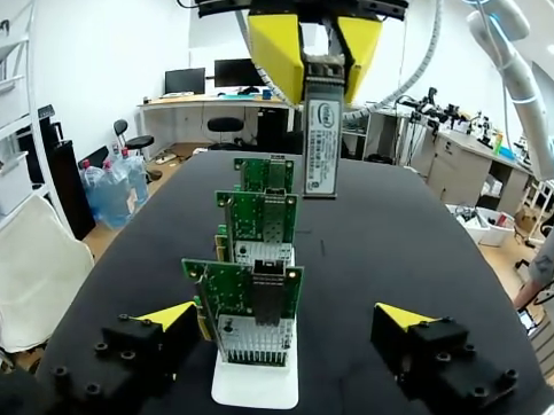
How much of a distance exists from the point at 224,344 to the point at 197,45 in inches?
133.87

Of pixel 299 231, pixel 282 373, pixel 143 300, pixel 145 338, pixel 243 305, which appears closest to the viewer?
pixel 145 338

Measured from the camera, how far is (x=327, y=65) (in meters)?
0.073

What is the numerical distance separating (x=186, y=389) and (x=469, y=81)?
3.707 meters

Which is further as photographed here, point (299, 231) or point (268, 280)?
point (299, 231)

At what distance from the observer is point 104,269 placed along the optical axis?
28.4cm

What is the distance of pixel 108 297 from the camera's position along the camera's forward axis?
0.246m

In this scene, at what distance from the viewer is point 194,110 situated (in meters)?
2.946

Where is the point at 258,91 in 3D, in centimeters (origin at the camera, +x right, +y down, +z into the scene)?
(-21.6, -133.6, 253.9)

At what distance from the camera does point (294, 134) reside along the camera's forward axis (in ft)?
7.516

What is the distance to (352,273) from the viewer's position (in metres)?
0.315

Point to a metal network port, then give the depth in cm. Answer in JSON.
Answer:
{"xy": [270, 292], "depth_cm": 11.7}

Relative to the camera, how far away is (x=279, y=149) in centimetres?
242.1

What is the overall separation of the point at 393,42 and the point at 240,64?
6.166ft

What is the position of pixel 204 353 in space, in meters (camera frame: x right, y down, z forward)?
(-0.076, 0.149, 0.207)

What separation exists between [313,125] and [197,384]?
0.237 m

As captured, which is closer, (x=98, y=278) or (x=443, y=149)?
(x=98, y=278)

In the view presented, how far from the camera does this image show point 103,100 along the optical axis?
174.4cm
